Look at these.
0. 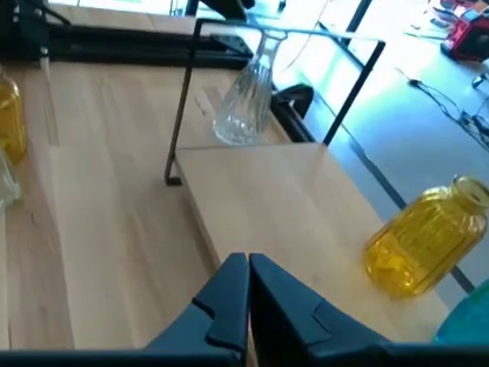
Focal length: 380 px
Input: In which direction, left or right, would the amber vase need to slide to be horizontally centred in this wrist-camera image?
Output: left
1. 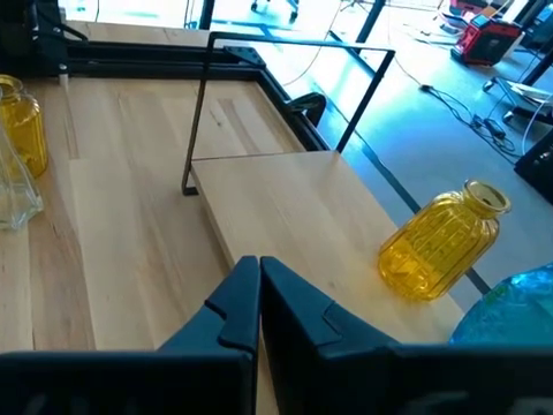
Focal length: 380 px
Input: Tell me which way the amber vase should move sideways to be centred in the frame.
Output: left
